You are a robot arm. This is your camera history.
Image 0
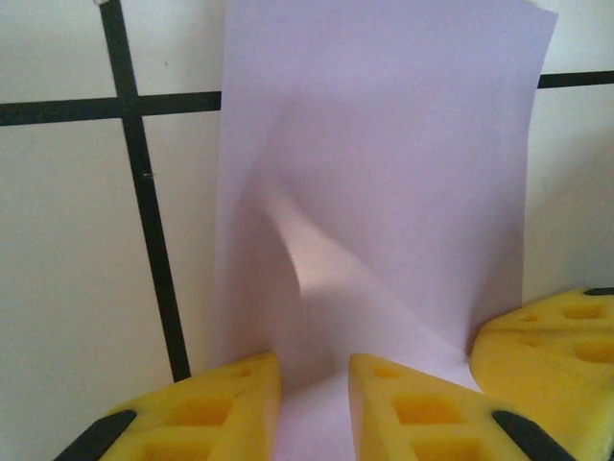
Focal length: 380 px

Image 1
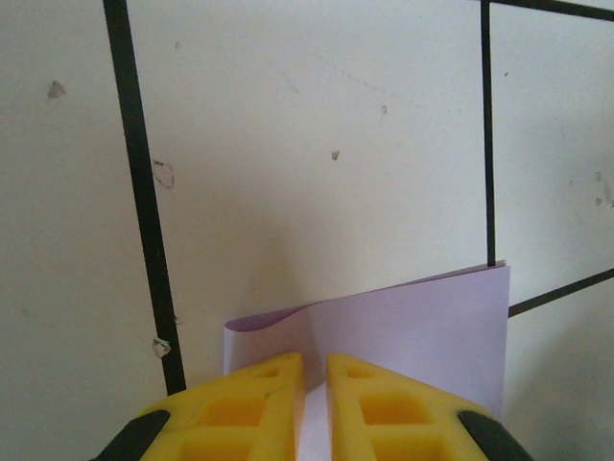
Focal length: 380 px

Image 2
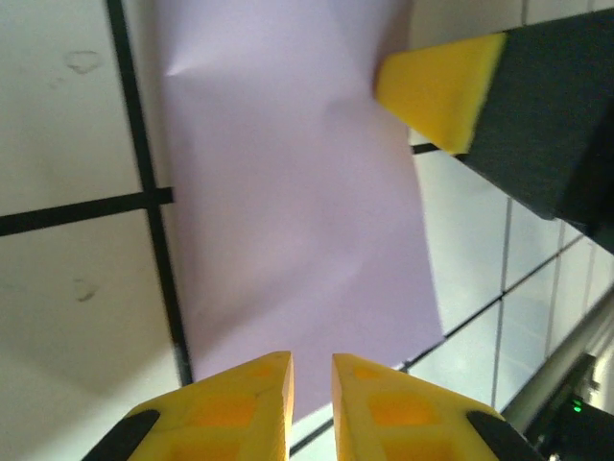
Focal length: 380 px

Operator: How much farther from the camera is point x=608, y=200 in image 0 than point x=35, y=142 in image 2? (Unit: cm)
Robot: 5.3 centimeters.
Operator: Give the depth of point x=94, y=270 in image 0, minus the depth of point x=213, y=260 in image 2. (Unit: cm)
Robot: -2.7 centimeters.
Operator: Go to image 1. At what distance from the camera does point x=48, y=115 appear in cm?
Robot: 6.6 centimeters.
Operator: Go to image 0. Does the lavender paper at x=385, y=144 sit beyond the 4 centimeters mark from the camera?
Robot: Yes.
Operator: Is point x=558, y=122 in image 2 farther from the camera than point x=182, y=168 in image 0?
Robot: Yes.
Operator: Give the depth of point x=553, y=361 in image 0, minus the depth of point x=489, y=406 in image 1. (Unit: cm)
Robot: -3.9 centimeters.
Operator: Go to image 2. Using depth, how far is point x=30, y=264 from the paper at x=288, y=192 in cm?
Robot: 6.7 centimeters.
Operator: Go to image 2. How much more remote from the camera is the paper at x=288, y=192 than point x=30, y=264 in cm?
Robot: 3.9 centimeters.
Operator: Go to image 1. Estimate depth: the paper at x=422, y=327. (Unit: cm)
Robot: 11.1 centimeters.
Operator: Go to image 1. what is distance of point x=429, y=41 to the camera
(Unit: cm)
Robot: 10.2 centimeters.
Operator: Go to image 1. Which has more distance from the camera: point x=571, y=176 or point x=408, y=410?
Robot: Point x=571, y=176.
